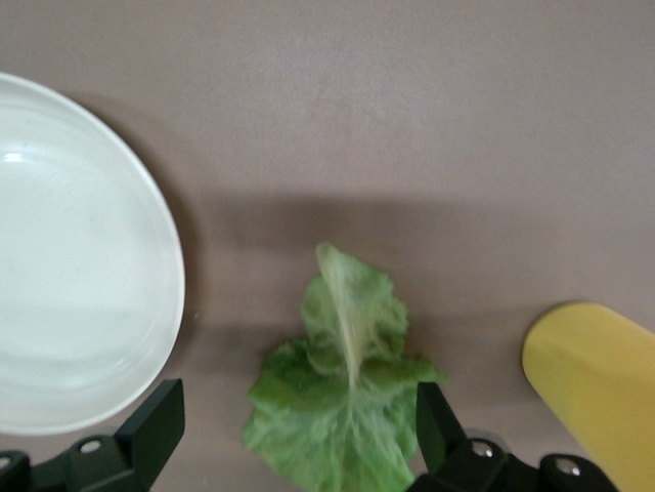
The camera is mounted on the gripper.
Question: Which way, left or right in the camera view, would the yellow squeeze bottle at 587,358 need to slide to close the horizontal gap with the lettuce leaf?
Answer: Left.

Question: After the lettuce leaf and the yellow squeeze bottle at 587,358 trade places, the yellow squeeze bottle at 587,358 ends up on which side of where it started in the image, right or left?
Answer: Left.

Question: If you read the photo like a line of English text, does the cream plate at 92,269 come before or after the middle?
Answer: Before.

